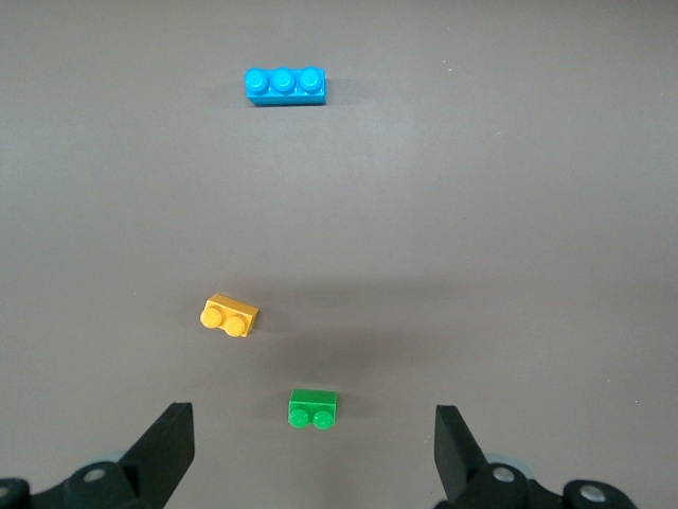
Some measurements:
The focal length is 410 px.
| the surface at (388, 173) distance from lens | 21.1 inches |
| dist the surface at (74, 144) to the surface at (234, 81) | 8.9 inches |
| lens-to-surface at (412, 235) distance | 21.6 inches |
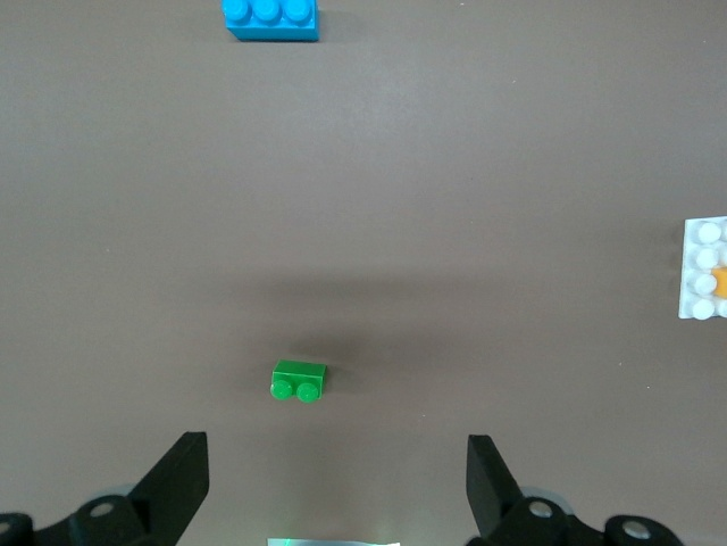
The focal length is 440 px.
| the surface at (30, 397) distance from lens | 23.4 inches |
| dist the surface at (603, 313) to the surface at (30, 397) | 30.4 inches |
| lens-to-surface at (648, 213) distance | 20.9 inches |
